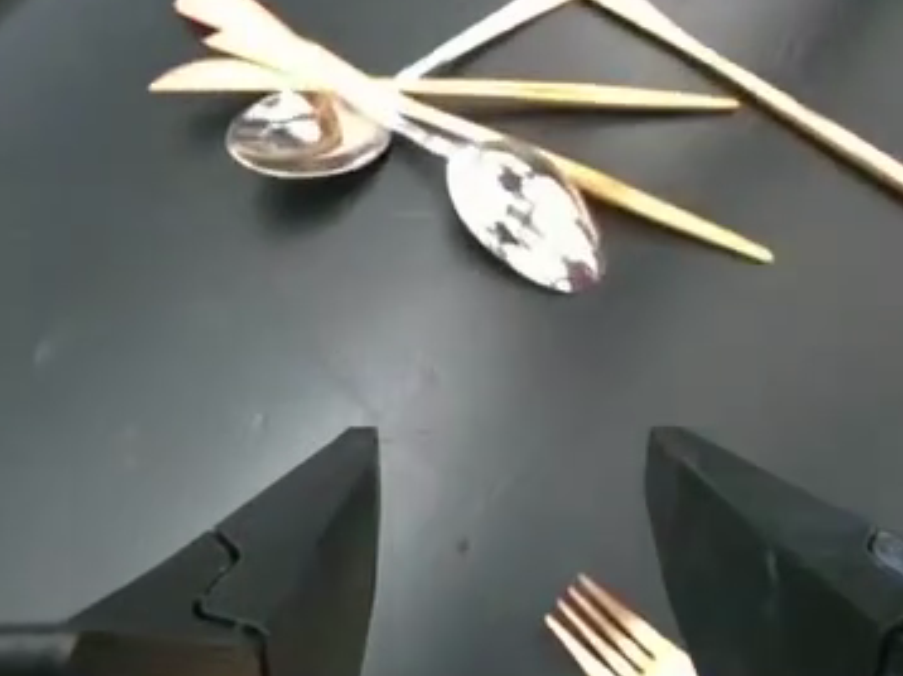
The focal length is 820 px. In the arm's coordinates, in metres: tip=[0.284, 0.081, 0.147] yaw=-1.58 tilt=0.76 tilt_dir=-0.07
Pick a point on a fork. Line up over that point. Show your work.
Fork: pixel (639, 669)
Spot straight below the gripper: (448, 587)
Offset right in the image ~ 0.057 m
Offset up in the image ~ -0.023 m
Image right, in the arm's axes = (cos(yaw), sin(yaw)) = (cos(-1.58), sin(-1.58)) = (-0.009, -1.000)
Image up, in the arm's axes = (-sin(yaw), cos(yaw)) = (1.000, -0.009)
Move = offset right * image right + offset up * image up = 0.057 * (-0.009, -1.000) + (-0.023) * (1.000, -0.009) = (-0.024, -0.057) m
Target = tip + move = (0.284, 0.081) + (-0.024, -0.057) = (0.260, 0.024) m
Distance to move = sqrt((-0.024)**2 + (-0.057)**2) = 0.062 m
Lined up before the move (within 0.02 m)? 0.062 >= 0.02, so no
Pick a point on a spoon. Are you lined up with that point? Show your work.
Spoon: pixel (515, 200)
Spot straight below the gripper: (448, 587)
Offset right in the image ~ 0.024 m
Offset up in the image ~ 0.129 m
Image right, in the arm's axes = (cos(yaw), sin(yaw)) = (cos(-1.58), sin(-1.58)) = (-0.009, -1.000)
Image up, in the arm's axes = (-sin(yaw), cos(yaw)) = (1.000, -0.009)
Move = offset right * image right + offset up * image up = 0.024 * (-0.009, -1.000) + 0.129 * (1.000, -0.009) = (0.129, -0.025) m
Target = tip + move = (0.284, 0.081) + (0.129, -0.025) = (0.413, 0.056) m
Distance to move = sqrt(0.129**2 + (-0.025)**2) = 0.131 m
Lined up (within 0.02 m)? 0.131 >= 0.02, so no
